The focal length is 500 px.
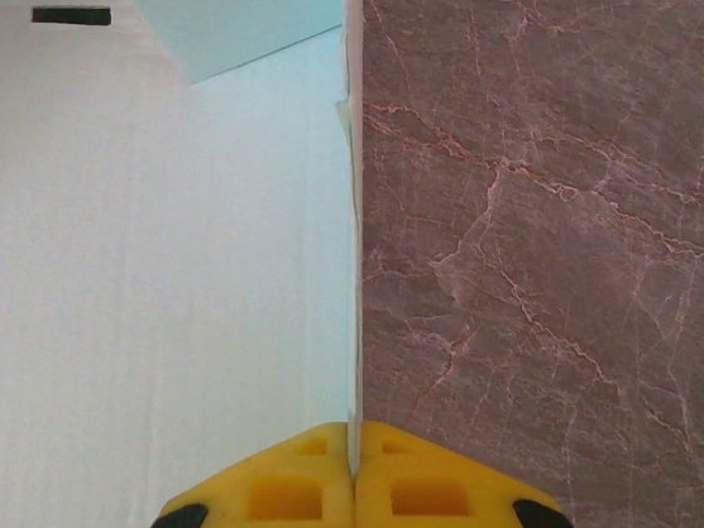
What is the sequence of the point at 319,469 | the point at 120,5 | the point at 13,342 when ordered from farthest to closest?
the point at 120,5, the point at 13,342, the point at 319,469

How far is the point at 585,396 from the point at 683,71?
12.7cm

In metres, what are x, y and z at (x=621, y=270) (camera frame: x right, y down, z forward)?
(0.084, 0.002, 0.152)

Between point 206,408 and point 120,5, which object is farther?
point 120,5

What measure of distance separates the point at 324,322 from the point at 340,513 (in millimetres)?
68

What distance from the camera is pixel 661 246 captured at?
0.515ft

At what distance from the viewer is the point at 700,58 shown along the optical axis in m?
0.18

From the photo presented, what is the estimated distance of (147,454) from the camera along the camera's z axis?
11.6 centimetres

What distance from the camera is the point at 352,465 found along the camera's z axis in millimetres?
74

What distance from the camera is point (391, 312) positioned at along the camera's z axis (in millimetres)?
138

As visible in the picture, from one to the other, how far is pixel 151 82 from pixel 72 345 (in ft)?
0.24

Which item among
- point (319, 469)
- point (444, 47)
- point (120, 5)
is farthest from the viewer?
point (444, 47)

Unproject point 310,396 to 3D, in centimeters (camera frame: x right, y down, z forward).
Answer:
(-1.0, 3.3, 12.4)

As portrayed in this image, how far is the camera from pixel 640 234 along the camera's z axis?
6.18 inches

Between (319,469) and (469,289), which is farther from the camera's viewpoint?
(469,289)

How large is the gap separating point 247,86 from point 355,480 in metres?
0.11

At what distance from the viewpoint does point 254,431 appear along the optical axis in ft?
0.39

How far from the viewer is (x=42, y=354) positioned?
4.65 inches

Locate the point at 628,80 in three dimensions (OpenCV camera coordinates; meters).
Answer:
(0.098, -0.065, 0.173)

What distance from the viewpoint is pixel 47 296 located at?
121 mm

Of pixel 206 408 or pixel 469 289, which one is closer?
pixel 206 408

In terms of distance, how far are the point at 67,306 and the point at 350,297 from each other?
0.07m

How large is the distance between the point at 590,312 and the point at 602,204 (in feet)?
0.12
